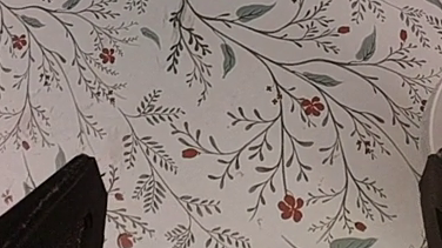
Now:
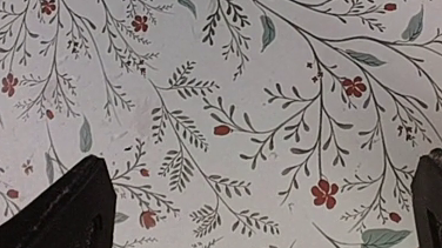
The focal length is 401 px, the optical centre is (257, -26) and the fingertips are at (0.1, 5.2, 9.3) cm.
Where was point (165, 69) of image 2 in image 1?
[133, 98]
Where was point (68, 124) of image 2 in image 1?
[44, 153]
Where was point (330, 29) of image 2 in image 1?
[287, 54]
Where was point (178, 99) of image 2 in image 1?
[147, 126]
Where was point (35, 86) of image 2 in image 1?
[11, 118]
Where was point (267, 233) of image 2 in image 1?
out of view
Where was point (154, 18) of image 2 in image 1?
[120, 50]
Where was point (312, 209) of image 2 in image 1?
[280, 223]
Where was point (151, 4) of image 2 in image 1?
[117, 36]
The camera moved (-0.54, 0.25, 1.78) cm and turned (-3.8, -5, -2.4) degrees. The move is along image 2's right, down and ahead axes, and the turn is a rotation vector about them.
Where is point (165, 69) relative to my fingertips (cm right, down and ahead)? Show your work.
Match in image 1: (133, 98)
Lens distortion: too large to triangulate
Depth ≈ 27.4 cm
Right of the camera ≈ -6.6 cm
Down from the camera ≈ 6.8 cm
From the fingertips = (right, down, depth) - fingertips = (-6.6, 6.8, 27.4) - (0.1, 5.2, 9.3) = (-6.7, 1.6, 18.1) cm
Between the fingers? no
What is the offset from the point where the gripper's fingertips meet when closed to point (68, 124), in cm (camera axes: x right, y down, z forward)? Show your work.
Match in image 1: (44, 153)
Lens distortion: too large to triangulate
Depth ≈ 25.4 cm
Right of the camera ≈ -13.7 cm
Down from the camera ≈ 10.8 cm
From the fingertips = (right, down, depth) - fingertips = (-13.7, 10.8, 25.4) - (0.1, 5.2, 9.3) = (-13.8, 5.6, 16.1) cm
Between the fingers? no
